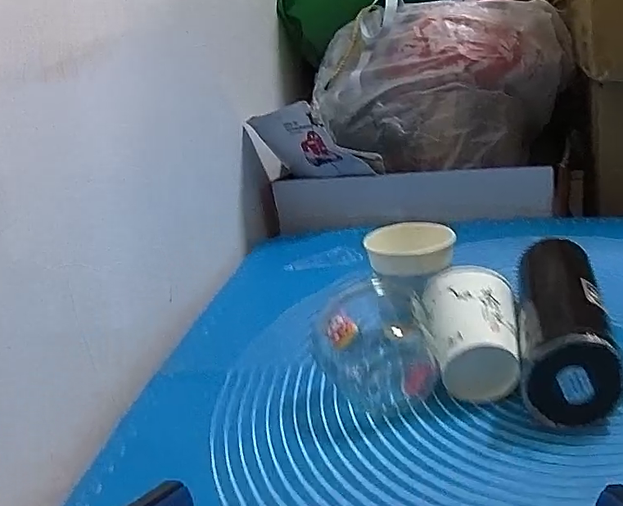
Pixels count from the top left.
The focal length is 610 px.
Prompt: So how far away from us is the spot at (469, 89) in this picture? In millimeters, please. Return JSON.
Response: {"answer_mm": 744}

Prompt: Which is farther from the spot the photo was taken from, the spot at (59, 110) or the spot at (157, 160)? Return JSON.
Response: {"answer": "spot at (157, 160)"}

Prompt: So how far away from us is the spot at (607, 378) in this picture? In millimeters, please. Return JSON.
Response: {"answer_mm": 316}

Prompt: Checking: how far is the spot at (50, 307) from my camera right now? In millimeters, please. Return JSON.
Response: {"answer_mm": 393}

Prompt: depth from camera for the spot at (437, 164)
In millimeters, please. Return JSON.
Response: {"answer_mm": 745}

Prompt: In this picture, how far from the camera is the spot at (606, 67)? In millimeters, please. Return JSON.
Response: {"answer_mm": 615}

